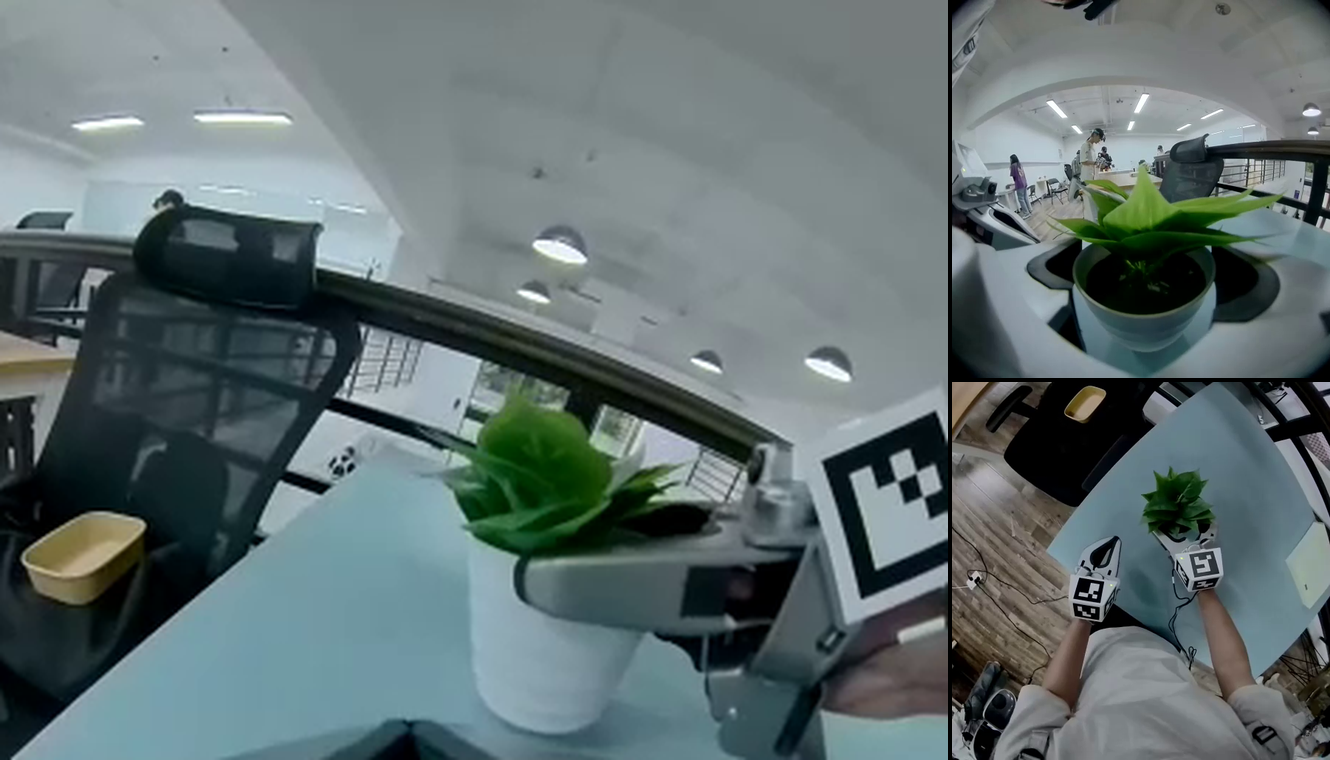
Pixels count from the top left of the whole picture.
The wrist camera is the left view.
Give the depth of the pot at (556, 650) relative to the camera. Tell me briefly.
Relative to the camera, the pot at (556, 650) sits at a depth of 163 mm.
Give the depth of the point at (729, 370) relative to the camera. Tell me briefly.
Relative to the camera, the point at (729, 370) sits at a depth of 6863 mm.
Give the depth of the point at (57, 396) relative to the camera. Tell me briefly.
Relative to the camera, the point at (57, 396) sits at a depth of 622 mm.
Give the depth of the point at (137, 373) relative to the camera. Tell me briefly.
Relative to the camera, the point at (137, 373) sits at a depth of 583 mm.
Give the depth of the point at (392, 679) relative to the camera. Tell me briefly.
Relative to the camera, the point at (392, 679) sits at a depth of 193 mm.
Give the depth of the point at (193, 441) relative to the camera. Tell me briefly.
Relative to the camera, the point at (193, 441) sits at a depth of 559 mm.
